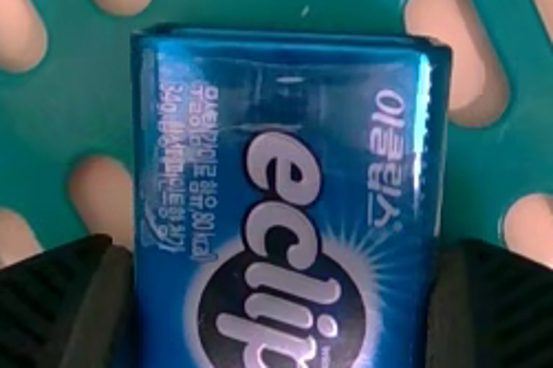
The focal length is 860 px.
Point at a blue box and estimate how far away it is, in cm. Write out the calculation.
Position in the image: (289, 150)
Endpoints: (139, 307), (423, 320)
Size in the image = sqrt((423 - 139)**2 + (320 - 307)**2) = 284 px
Physical size ~ 3.7 cm
Distance = focal length * physical size / size in the image = 860 * 3.7 / 284 = 11.2 cm
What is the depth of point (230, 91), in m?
0.105
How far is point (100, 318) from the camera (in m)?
0.104
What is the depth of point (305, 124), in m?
0.106
